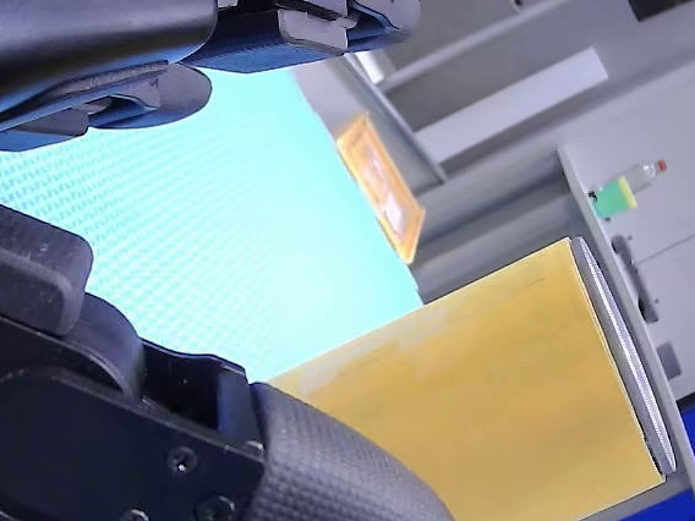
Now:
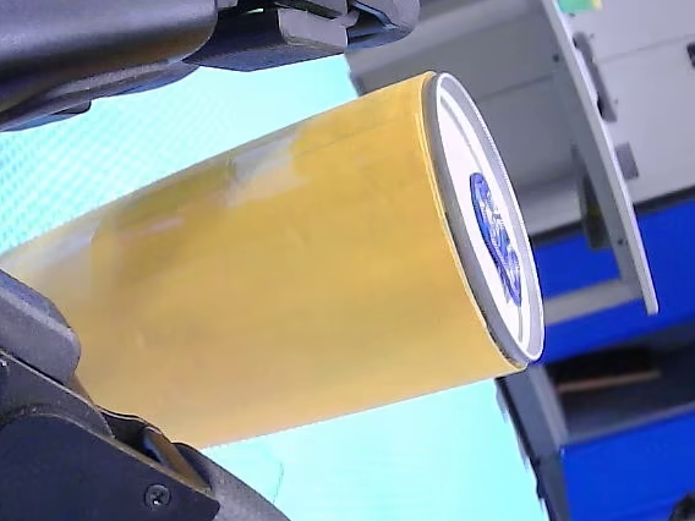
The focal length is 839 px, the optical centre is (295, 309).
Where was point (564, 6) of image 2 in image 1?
[600, 211]
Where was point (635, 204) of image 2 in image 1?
[678, 401]
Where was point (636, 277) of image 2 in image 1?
[685, 470]
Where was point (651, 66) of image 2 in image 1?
[687, 258]
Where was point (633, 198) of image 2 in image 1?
[675, 395]
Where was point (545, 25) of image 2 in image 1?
[584, 231]
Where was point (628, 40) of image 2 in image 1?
[663, 236]
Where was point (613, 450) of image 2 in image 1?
out of view
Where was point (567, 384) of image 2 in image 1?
out of view
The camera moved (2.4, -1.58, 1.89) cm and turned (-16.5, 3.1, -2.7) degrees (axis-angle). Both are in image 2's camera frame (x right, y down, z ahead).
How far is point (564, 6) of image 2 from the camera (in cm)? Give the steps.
Match in image 1: (600, 211)
Lens distortion: too large to triangulate
Estimated depth ≈ 162.8 cm
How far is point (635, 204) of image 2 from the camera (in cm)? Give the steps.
Match in image 1: (678, 401)
Lens distortion: too large to triangulate
Estimated depth ≈ 249.3 cm
